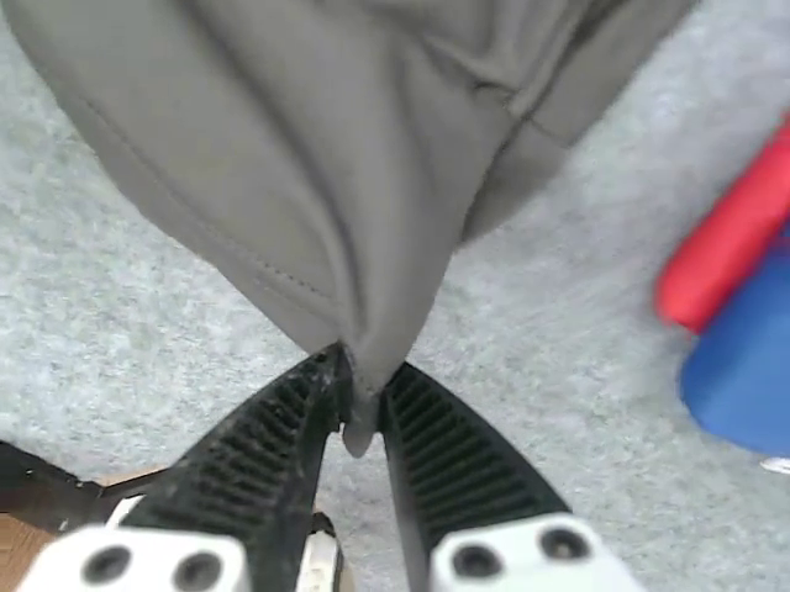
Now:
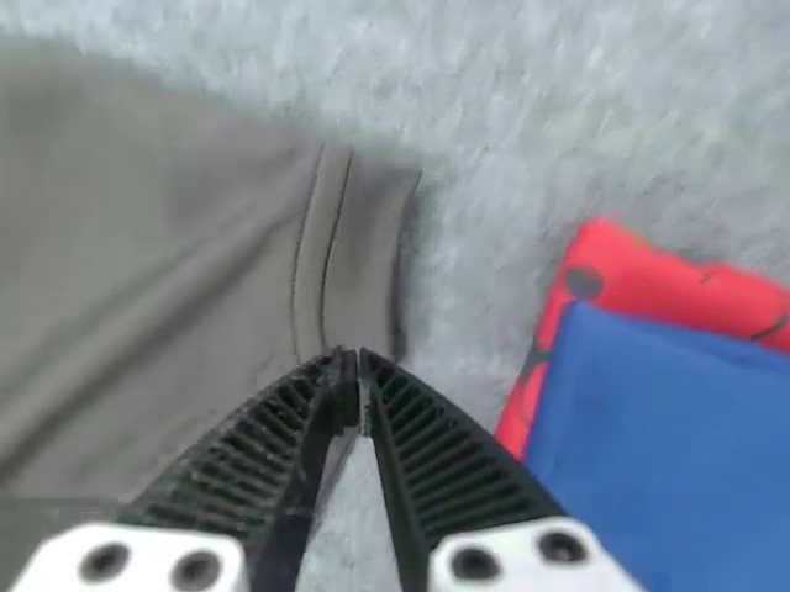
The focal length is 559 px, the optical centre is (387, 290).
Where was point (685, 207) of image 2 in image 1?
out of view
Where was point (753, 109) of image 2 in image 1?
out of view
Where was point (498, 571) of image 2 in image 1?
on the gripper
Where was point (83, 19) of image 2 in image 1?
out of view
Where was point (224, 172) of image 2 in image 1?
out of view
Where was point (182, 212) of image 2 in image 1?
out of view
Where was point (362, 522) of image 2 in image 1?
[610, 163]
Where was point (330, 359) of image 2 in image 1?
on the gripper
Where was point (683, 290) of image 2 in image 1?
out of view
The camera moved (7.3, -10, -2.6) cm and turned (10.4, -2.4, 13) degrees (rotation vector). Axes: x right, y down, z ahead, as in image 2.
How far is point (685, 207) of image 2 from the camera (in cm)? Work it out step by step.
Match in image 1: out of view, so can't triangulate
Depth by eye ≈ 15.8 cm
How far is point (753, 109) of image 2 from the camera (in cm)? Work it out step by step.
Match in image 1: out of view, so can't triangulate
Depth by eye ≈ 15.0 cm
